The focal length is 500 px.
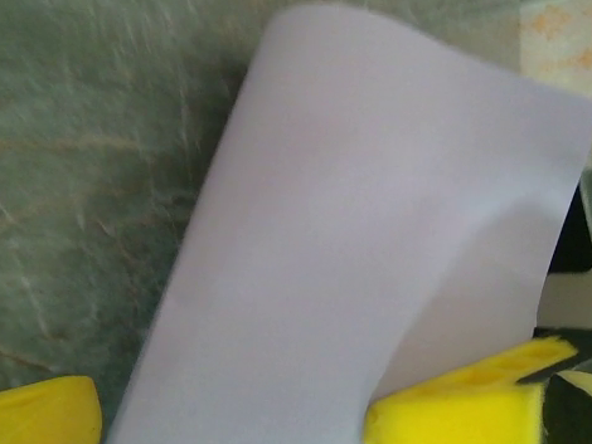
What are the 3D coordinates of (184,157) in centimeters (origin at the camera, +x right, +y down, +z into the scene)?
(-3.3, -1.9, 15.0)

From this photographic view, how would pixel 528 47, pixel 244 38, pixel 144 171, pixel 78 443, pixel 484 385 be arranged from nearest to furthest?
1. pixel 78 443
2. pixel 484 385
3. pixel 144 171
4. pixel 244 38
5. pixel 528 47

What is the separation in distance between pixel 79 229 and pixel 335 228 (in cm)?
6.2

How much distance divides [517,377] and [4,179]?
0.400 ft

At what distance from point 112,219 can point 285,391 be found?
6.2 centimetres

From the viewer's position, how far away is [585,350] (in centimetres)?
12.6

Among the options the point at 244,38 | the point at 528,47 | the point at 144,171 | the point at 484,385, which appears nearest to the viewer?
the point at 484,385

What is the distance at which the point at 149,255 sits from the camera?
138 millimetres

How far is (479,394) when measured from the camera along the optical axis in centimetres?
10.7

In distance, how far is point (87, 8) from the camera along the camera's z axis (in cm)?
12.4

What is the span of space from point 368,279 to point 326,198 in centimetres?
2.3

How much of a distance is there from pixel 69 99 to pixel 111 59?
17 mm

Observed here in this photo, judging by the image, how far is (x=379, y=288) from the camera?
122 millimetres

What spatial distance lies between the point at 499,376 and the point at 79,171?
11.2cm

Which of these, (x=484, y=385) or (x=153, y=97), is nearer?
(x=484, y=385)

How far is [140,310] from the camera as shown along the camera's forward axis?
0.443 ft

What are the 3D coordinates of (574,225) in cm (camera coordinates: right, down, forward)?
(8.8, 0.1, 15.2)

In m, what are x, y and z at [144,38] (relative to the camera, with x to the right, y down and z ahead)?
(-0.042, -0.051, 0.138)

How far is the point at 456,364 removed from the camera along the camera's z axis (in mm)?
129

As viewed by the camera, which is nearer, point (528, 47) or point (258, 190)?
point (258, 190)

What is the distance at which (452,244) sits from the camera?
0.413ft

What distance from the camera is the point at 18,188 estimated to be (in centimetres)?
10.9
